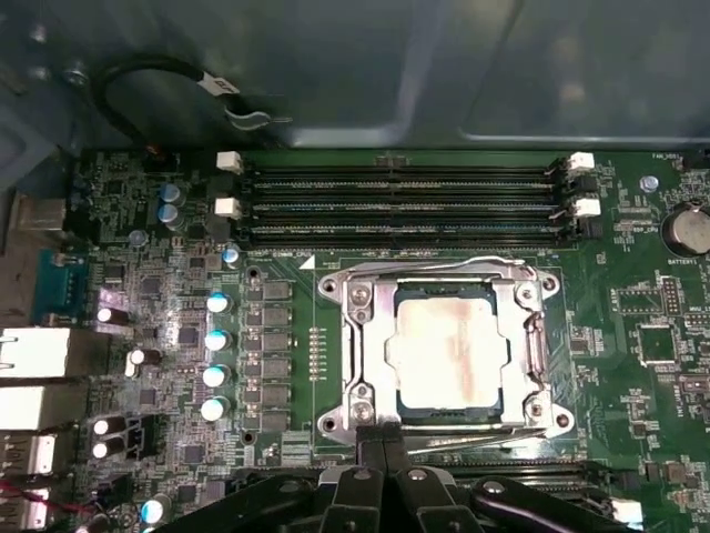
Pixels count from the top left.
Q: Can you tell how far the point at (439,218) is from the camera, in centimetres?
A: 19.1 cm
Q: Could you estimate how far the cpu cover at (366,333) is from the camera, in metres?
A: 0.177 m
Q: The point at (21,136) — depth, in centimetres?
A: 13.2 cm
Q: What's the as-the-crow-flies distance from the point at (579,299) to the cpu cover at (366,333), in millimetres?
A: 94 mm
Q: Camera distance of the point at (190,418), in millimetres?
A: 174 mm
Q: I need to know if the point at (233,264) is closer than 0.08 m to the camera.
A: no
